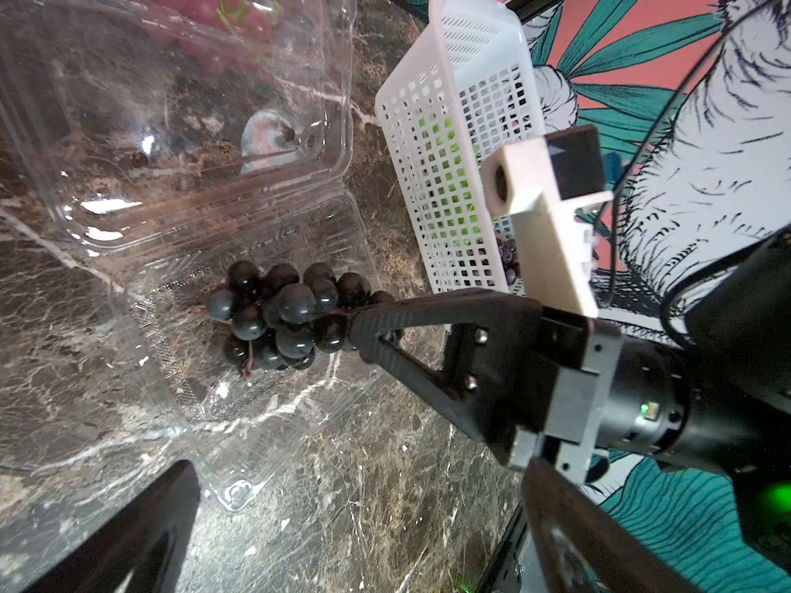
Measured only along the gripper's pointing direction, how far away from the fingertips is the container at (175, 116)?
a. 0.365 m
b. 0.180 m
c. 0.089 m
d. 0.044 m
b
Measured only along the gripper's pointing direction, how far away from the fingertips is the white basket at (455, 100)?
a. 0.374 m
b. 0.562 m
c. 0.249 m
c
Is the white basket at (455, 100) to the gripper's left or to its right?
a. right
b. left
a
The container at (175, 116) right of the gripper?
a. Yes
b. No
b
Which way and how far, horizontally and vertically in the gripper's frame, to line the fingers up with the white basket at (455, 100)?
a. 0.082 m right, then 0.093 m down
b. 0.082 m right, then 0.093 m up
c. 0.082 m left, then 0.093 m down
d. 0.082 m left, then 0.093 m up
b
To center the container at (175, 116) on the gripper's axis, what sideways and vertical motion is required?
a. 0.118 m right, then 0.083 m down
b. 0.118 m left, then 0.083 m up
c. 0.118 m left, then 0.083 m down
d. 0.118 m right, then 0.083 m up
b
